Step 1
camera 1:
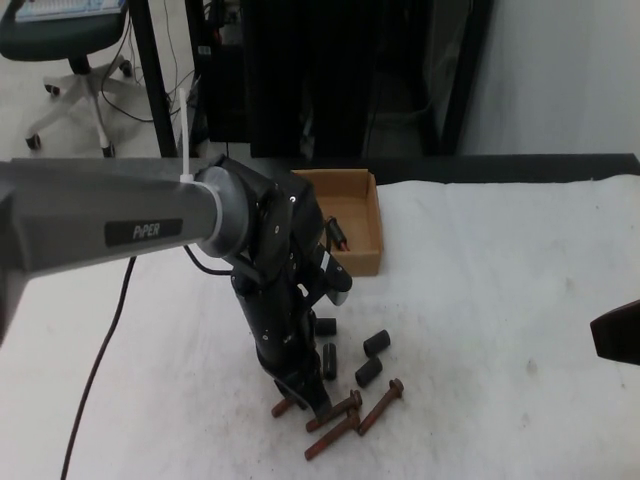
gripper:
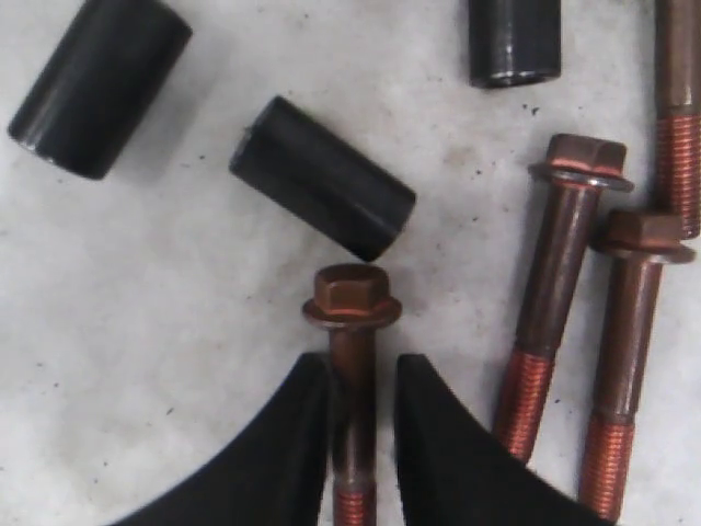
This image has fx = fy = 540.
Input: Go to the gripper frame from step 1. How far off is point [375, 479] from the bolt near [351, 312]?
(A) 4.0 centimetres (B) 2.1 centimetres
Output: A
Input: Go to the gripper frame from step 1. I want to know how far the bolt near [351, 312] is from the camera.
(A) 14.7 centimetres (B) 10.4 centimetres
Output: B
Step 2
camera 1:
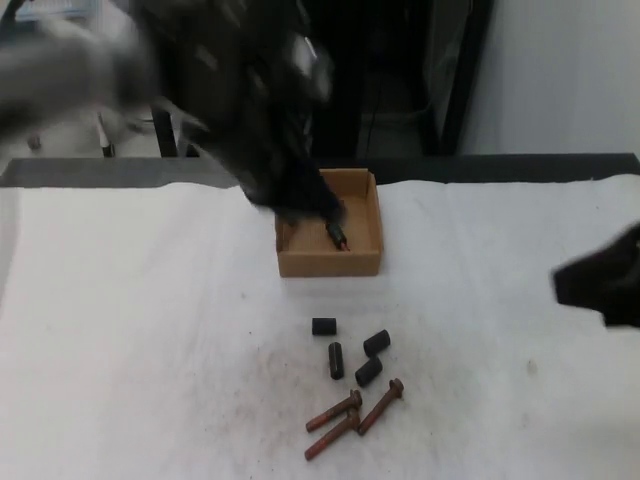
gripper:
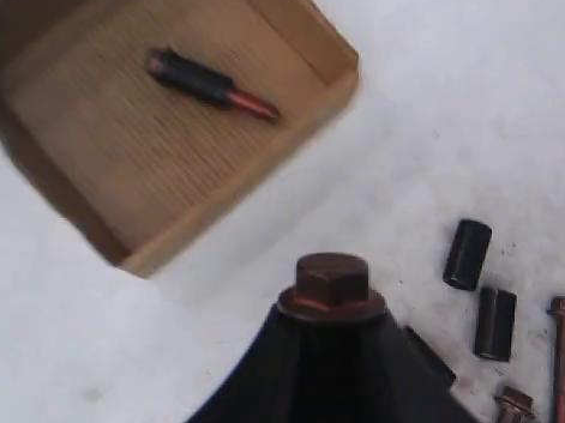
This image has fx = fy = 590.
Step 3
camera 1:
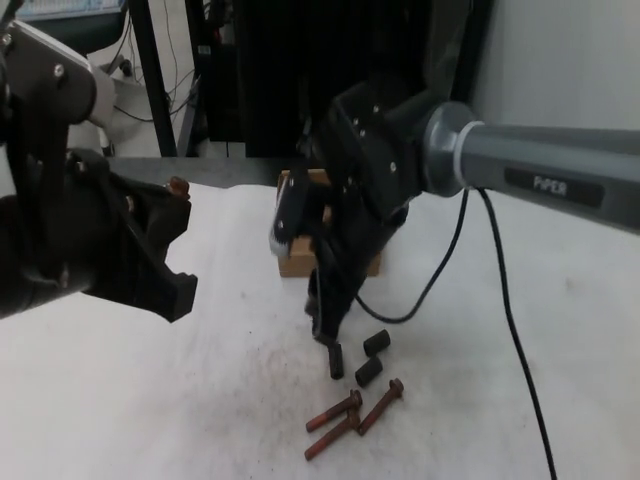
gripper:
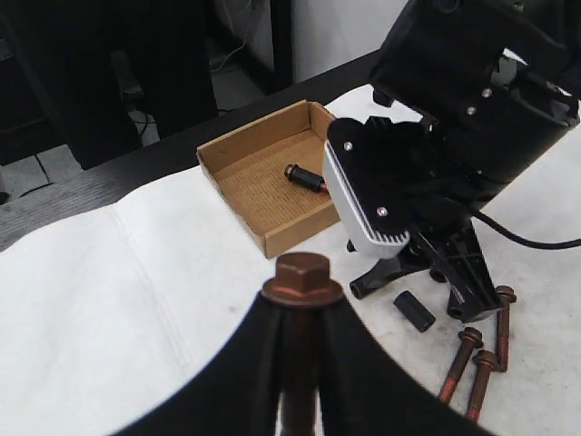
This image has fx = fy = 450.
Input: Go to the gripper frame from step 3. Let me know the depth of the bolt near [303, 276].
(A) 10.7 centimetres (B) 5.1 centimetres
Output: A
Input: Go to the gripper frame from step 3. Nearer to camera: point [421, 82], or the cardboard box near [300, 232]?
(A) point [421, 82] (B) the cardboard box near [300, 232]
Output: A
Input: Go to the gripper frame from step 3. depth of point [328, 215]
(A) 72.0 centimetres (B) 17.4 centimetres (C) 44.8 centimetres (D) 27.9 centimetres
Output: C
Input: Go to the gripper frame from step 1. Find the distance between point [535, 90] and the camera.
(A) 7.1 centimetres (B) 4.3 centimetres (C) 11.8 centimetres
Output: C
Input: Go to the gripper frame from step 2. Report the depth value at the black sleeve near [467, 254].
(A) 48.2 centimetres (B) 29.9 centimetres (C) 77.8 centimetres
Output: B
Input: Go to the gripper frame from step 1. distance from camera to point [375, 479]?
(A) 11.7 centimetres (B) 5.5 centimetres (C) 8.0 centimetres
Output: A
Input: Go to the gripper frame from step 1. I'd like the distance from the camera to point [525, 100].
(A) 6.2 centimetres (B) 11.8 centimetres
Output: B
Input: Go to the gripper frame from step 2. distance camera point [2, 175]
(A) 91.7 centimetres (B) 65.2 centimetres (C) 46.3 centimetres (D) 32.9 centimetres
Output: D
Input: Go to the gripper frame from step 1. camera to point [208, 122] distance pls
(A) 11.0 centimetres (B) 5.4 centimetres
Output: A
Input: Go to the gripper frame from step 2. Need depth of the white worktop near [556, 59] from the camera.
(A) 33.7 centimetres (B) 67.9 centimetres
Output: A
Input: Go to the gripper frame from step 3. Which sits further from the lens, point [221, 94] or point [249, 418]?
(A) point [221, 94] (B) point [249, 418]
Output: A
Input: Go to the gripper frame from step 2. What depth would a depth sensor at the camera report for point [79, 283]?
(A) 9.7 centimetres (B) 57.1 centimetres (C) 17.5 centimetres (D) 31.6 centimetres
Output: D
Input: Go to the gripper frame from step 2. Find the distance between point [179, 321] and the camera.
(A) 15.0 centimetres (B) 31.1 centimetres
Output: B
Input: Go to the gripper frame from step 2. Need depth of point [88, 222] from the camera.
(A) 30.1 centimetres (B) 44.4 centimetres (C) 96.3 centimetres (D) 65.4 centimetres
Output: A
